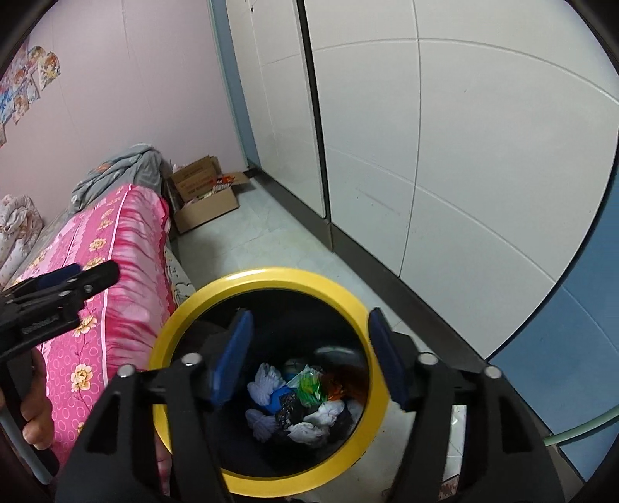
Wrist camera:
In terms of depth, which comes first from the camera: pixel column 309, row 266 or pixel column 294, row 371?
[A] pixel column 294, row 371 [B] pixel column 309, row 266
A
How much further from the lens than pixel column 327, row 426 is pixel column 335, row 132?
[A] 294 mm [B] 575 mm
A
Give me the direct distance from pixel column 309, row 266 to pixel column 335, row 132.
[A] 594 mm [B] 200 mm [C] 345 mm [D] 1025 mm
A
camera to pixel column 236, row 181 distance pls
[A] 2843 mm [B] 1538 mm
B
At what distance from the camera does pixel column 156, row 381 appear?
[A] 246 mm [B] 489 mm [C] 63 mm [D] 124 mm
C
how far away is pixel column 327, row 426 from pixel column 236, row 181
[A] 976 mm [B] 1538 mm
B
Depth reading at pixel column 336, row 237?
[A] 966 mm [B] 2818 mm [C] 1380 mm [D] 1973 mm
A
